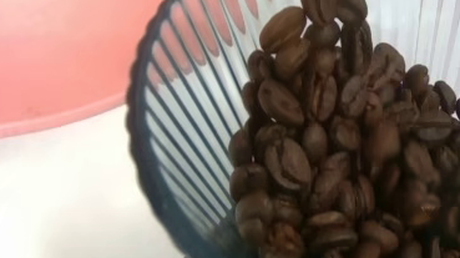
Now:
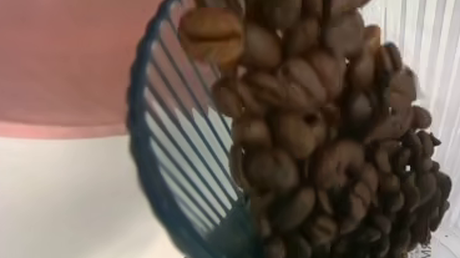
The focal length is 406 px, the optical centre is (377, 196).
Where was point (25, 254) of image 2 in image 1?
out of view
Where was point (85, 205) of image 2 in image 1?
[145, 249]
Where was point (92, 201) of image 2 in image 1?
[151, 244]
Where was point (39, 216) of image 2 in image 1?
out of view
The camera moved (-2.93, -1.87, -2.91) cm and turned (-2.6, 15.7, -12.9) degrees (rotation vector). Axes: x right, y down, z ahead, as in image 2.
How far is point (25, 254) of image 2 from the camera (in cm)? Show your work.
Match in image 1: out of view, so can't triangulate
Depth ≈ 18.6 cm
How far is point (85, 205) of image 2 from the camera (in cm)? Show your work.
Match in image 1: (145, 249)
Lens distortion: small
With the camera's turn undone = (145, 249) rotated by (2.6, -15.7, 12.9) degrees = (-40, 161)
Parallax in x = -40 - 85 = -125 px
Pixels from centre = -40 - 377 = -417 px
Depth = (focal length * move right - pixels from centre * move ahead) / parallax = (406 * (-2.93) - (-417) * (-2.91)) / (-125) = (-1189.58 - 1213.47) / (-125) = -2403.05 / (-125) = 19.2 cm
